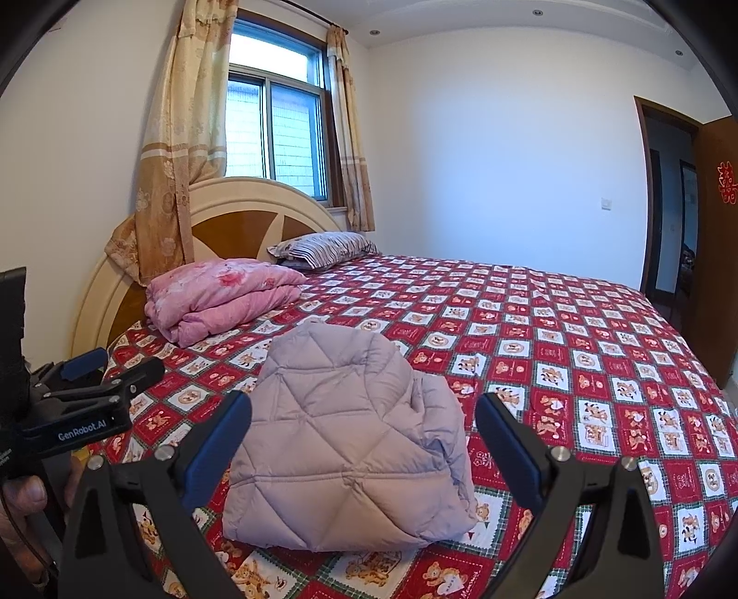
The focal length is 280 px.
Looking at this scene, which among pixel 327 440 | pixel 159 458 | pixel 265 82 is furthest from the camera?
pixel 265 82

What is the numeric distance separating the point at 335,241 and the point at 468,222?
121.8cm

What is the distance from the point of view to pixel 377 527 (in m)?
0.196

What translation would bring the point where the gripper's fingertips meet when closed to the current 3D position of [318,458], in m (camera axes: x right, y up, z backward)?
(-0.042, -0.103, -0.118)

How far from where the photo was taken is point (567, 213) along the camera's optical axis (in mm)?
1656

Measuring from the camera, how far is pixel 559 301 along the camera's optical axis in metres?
0.853

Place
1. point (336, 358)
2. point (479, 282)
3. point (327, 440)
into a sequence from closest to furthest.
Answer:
point (327, 440) → point (336, 358) → point (479, 282)

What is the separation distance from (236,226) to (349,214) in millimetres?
1043

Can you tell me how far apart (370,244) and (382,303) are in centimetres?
85.2

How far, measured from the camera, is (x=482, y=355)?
585 mm

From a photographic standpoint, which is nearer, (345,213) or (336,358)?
(336,358)

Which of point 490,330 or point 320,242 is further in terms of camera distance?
point 320,242

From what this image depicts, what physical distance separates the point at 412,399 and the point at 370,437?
9.7cm

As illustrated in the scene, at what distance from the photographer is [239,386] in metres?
0.522

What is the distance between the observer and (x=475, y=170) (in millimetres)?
1902

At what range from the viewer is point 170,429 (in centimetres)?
38.6

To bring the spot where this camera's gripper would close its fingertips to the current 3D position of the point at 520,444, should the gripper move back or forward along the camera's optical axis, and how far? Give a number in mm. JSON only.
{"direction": "back", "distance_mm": 51}

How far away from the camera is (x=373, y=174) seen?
228.6 centimetres

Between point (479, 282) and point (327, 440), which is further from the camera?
point (479, 282)

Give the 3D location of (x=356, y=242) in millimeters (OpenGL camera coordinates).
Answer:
(-21, 421, -1618)

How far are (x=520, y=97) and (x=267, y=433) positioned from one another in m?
2.572

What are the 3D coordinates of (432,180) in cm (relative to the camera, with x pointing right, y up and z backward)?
(59.8, 110.5, -209.8)

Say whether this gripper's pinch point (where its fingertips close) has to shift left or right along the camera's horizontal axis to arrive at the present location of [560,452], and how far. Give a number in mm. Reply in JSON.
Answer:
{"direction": "right", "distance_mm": 64}

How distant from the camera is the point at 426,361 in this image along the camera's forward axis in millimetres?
597

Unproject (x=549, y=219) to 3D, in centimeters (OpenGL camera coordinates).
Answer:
(147.8, 74.2, -175.3)

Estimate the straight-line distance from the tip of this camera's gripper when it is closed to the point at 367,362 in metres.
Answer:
0.237

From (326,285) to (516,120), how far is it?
6.513ft
